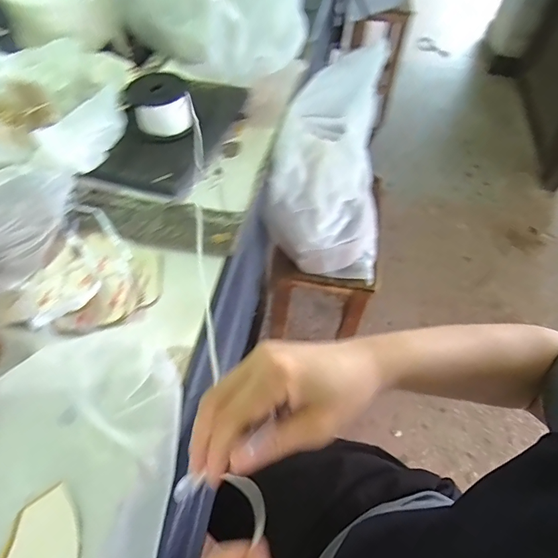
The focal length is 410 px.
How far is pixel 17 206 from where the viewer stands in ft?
1.609

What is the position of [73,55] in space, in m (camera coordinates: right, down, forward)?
(-0.324, -0.352, 0.649)

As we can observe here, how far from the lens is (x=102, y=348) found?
1.382 feet

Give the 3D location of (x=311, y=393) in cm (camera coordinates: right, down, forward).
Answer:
(1.9, 6.8, 24.3)

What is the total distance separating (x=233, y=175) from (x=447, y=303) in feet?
3.983

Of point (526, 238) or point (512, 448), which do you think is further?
point (526, 238)

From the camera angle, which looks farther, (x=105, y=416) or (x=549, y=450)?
(x=105, y=416)

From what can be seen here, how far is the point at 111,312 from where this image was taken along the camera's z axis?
47.6cm

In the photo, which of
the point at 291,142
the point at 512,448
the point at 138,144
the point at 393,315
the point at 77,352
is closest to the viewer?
the point at 77,352

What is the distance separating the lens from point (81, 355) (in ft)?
1.359

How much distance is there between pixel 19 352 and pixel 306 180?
46.7 cm

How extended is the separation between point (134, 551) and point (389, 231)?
4.772ft

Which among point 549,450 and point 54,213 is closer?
point 549,450

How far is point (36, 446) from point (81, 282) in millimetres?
175

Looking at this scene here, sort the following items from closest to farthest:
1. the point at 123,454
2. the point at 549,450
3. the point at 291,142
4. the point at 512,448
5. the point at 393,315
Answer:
the point at 549,450
the point at 123,454
the point at 291,142
the point at 512,448
the point at 393,315

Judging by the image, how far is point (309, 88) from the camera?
0.640m

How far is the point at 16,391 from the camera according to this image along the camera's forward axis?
1.300 feet

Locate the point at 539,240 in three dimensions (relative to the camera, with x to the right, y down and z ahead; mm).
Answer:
(1107, -162, 1751)

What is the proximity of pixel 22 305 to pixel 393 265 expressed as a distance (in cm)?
132.7

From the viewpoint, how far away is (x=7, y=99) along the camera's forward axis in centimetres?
57.7

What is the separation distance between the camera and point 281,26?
0.633m

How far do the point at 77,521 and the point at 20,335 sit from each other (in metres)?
0.207

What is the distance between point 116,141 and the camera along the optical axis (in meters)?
0.592
